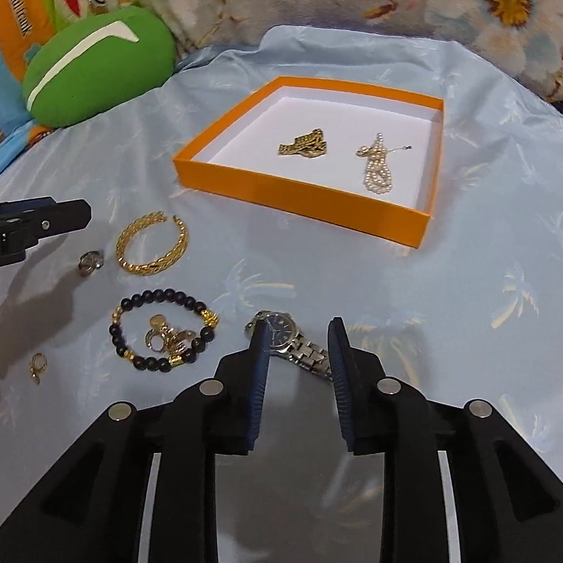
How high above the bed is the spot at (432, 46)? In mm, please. It's 75 millimeters up.
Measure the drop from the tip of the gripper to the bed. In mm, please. The tips are 28 millimeters up.
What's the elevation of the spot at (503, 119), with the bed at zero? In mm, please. Its height is 28 millimeters.
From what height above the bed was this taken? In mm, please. It's 151 millimeters up.
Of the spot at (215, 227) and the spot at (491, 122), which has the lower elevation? It's the spot at (215, 227).
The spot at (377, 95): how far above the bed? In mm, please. It's 22 millimeters up.
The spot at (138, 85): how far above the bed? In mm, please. It's 18 millimeters up.
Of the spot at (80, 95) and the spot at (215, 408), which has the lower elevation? It's the spot at (80, 95).
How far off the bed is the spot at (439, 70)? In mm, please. Its height is 48 millimeters.
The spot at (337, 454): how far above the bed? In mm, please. Its height is 0 millimeters.
